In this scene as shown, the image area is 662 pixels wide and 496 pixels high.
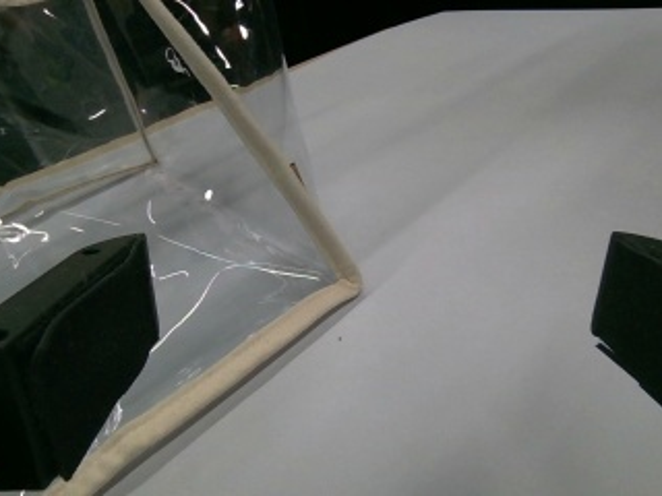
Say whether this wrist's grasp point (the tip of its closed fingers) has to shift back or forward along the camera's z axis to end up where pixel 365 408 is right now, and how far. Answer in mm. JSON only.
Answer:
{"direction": "forward", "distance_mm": 40}

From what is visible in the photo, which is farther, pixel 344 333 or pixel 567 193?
pixel 567 193

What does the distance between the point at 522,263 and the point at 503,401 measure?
7.3 centimetres

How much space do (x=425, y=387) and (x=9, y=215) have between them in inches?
12.48

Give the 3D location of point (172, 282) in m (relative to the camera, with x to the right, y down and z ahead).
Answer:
(-0.079, 0.017, 0.228)

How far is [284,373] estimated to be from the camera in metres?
0.169

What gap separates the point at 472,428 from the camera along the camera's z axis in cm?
13.8

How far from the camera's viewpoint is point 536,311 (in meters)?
0.171

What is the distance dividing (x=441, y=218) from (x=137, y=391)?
0.527 ft

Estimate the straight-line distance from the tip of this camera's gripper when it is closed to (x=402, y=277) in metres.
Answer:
0.092

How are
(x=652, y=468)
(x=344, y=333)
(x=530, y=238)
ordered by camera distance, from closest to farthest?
(x=652, y=468) → (x=344, y=333) → (x=530, y=238)

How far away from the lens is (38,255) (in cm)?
27.0

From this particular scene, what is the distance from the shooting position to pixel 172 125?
429mm

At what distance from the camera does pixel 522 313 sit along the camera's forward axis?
17.2cm

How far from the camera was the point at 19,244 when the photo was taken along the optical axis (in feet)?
0.936

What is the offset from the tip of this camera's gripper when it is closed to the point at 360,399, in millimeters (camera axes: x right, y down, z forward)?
(-3, 50, 42)

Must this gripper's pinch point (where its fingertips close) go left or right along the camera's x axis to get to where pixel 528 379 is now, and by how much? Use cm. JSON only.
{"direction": "right", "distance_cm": 5.3}

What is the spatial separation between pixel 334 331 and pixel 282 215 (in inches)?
3.93

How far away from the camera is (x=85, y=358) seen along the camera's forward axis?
7.0 cm

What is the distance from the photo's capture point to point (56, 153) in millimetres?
361

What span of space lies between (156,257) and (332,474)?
163mm

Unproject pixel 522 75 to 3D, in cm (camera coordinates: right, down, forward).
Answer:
(16.6, -15.0, 38.3)

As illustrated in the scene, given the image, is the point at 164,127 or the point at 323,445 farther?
the point at 164,127

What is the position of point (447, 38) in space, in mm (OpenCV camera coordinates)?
(139, -250, 528)

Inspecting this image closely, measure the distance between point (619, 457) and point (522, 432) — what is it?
2.6 centimetres

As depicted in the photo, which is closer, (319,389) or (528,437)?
(528,437)

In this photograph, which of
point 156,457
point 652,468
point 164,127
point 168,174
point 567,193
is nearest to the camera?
point 652,468
